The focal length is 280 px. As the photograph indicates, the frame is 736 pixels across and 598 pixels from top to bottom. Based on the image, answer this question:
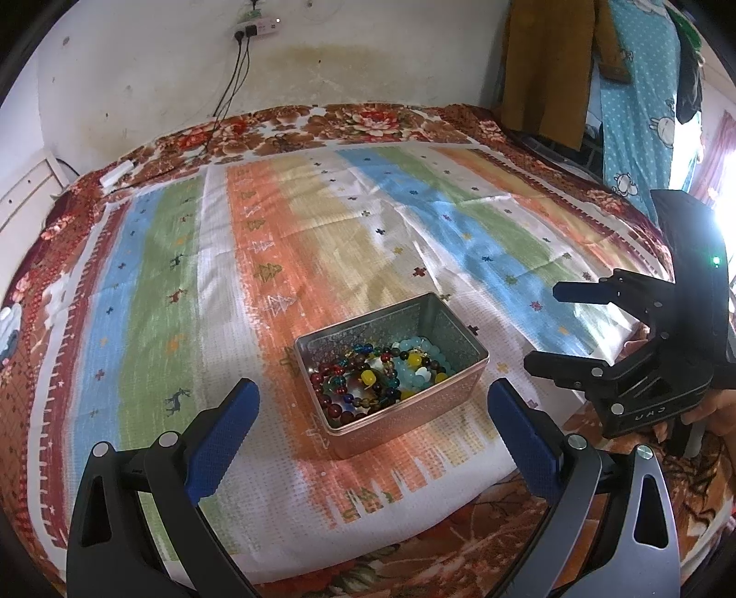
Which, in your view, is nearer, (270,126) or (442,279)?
(442,279)

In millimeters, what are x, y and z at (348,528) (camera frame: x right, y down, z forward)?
(-19, 177, 170)

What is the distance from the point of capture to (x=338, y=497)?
0.189 m

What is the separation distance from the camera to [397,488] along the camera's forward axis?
197mm

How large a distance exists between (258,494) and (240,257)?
12.85 inches

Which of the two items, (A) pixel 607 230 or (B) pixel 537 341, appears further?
(A) pixel 607 230

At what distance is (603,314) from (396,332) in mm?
376

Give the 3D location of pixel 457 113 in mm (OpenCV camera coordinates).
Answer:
(379, -852, 1015)

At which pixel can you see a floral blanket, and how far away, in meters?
(350,122), 0.877 meters

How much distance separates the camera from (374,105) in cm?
95.4

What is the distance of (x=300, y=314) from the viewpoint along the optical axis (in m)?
0.324

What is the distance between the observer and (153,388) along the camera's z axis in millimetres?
228

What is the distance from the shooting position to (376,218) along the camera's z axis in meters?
0.478

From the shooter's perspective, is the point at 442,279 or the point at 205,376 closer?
the point at 205,376

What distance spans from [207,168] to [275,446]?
76.0 cm

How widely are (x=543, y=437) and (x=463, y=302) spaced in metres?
0.281

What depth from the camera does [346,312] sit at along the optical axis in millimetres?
330

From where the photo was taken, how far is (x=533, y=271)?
1.375 feet

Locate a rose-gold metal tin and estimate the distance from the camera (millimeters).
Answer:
[414,416], 213 millimeters
